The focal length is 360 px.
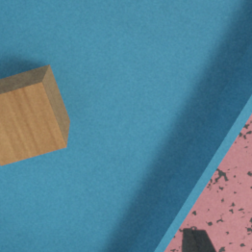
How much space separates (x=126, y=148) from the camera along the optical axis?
25.1 cm

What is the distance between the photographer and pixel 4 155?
202 mm

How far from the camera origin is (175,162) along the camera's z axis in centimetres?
25.9

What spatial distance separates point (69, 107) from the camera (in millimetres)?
236

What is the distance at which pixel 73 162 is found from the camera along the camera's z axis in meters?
0.25

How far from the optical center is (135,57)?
0.744 ft

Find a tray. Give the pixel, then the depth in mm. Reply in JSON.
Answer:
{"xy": [120, 53], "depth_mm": 225}

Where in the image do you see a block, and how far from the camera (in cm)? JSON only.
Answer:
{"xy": [23, 115], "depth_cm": 19.4}

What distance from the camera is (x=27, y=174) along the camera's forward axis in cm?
25.2

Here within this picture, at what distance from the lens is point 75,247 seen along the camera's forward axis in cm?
28.0
